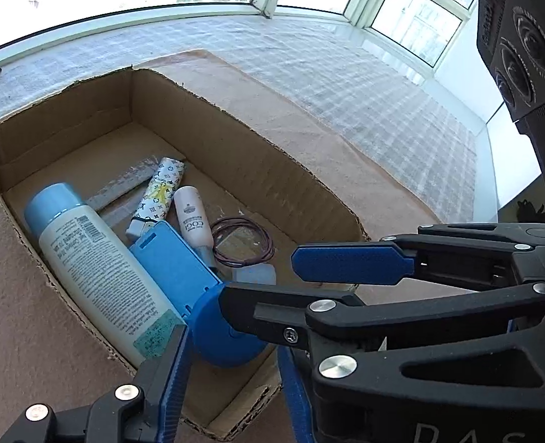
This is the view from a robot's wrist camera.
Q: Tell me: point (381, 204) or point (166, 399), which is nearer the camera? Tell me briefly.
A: The closer one is point (166, 399).
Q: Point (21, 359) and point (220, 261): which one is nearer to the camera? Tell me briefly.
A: Point (21, 359), I think.
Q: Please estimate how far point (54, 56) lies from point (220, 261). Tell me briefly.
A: I'd say 16.5 inches.
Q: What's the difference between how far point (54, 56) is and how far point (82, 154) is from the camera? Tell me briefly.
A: by 4.0 inches
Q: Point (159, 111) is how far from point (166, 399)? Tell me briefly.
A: Just about 9.2 inches.
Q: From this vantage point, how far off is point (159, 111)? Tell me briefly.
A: Depth: 9.4 inches.
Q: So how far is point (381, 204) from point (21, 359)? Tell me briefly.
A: I'd say 14.2 inches.
